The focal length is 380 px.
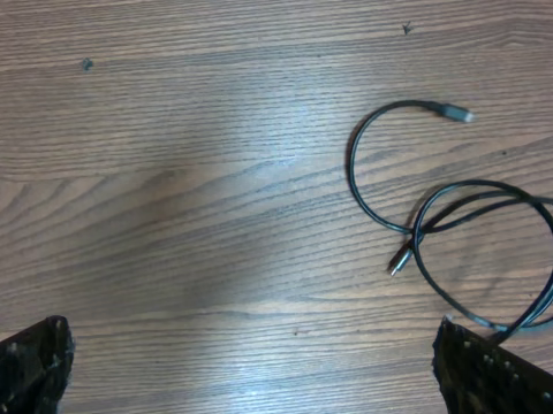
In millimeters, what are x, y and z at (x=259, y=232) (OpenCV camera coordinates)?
(-15, 22, 318)

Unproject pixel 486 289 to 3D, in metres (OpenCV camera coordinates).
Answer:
(0.191, 0.075, 0.348)

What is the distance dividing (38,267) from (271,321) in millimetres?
201

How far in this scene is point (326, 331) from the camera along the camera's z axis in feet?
1.096

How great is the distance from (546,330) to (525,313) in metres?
0.029

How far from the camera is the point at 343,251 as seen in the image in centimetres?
32.9

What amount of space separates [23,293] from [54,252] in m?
0.044

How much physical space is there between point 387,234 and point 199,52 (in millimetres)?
220

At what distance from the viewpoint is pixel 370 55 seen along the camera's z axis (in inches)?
12.41

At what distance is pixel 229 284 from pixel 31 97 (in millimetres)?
221

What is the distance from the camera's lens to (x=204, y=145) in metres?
0.306

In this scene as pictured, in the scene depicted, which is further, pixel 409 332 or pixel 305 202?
pixel 409 332

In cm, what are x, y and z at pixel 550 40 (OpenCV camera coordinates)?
(23.6, -14.4, 33.2)

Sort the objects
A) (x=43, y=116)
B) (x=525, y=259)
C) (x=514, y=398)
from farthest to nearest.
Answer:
(x=525, y=259) > (x=43, y=116) > (x=514, y=398)

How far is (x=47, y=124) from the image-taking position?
290 millimetres

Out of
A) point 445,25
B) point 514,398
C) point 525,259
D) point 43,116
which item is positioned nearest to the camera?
point 514,398

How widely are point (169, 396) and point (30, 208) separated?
199mm

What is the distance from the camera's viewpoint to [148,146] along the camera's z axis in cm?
30.1

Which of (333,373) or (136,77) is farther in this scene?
(333,373)

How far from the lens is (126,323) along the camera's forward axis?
313mm

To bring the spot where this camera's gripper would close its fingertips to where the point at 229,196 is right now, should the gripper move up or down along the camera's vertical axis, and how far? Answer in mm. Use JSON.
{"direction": "up", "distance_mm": 43}

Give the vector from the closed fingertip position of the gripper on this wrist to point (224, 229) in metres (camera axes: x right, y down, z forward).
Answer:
(-0.039, -0.015, 0.220)

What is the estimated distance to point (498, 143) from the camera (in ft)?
1.101

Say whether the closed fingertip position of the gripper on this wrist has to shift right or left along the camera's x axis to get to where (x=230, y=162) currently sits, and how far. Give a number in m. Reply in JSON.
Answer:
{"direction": "left", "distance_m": 0.033}

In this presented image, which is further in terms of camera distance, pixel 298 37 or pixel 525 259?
pixel 525 259

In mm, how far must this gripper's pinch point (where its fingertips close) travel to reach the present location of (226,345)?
249

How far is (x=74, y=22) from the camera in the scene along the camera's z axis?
0.937 feet
